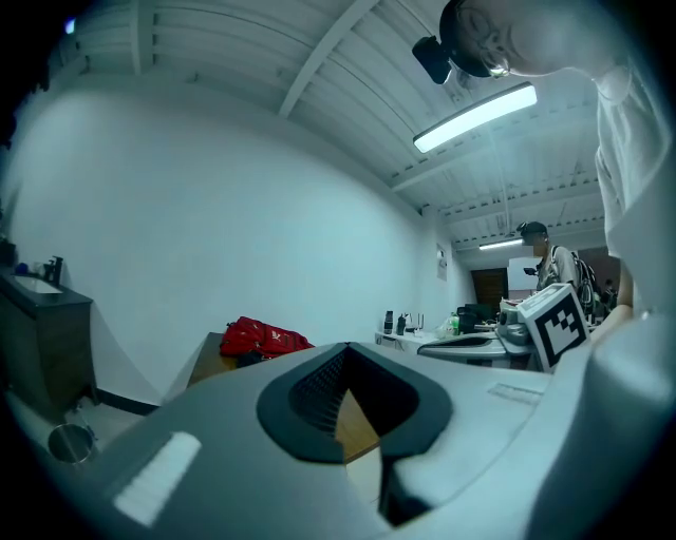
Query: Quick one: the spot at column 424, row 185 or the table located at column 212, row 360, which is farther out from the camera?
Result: the spot at column 424, row 185
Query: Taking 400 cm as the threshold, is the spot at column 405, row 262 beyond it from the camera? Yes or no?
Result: no
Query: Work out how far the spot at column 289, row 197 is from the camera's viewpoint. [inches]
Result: 46.5 in
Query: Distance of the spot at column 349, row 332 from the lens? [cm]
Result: 141.6 cm
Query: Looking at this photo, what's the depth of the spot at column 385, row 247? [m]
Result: 1.846 m
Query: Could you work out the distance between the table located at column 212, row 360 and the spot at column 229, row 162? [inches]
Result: 49.2 in
